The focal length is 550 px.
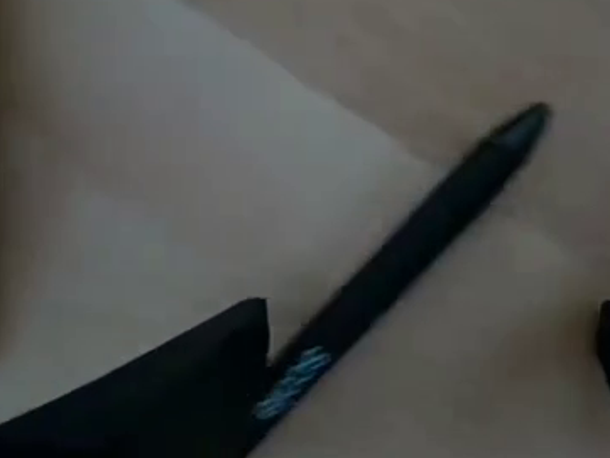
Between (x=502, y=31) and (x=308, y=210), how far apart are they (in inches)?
2.09

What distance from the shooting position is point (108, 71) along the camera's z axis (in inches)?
4.96

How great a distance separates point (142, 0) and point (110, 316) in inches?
2.70

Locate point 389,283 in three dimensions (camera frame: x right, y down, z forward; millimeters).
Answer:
(17, 11, 107)

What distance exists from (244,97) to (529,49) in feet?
0.194

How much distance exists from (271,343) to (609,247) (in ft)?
0.236

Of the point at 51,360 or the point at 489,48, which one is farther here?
the point at 51,360

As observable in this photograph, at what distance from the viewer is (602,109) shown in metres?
0.099

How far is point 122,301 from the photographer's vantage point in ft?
0.411

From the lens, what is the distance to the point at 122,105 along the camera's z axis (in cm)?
12.5

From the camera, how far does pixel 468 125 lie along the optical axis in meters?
0.106

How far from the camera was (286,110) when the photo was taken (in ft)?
0.381

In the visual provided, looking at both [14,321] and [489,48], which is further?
[14,321]

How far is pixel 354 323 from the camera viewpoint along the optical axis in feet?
0.359

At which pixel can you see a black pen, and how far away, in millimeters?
[408, 259], 106 millimeters

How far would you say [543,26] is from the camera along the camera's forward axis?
101 mm

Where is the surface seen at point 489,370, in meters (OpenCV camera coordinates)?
(0.038, 0.029, 0.108)

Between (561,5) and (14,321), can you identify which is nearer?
(561,5)
